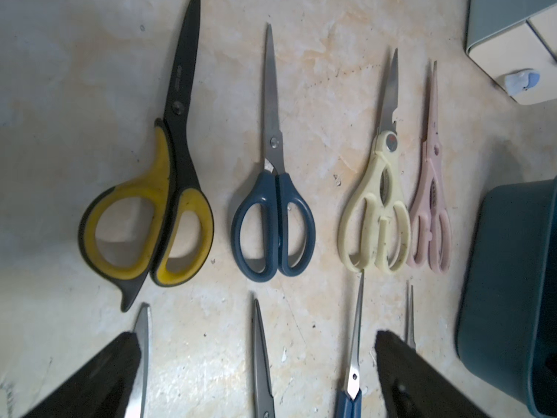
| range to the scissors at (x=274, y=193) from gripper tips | 9.5 cm |
